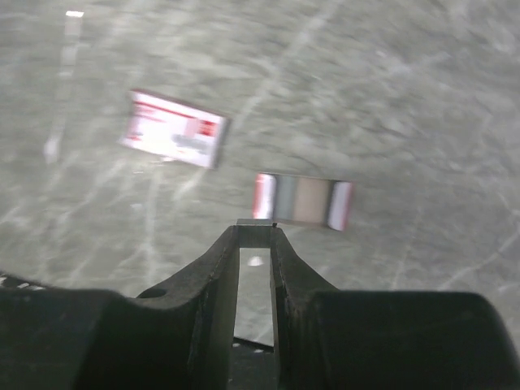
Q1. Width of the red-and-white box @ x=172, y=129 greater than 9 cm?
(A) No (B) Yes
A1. A

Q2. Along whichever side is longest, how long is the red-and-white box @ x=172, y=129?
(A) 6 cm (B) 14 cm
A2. A

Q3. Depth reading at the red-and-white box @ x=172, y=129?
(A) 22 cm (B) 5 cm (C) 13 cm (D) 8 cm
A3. A

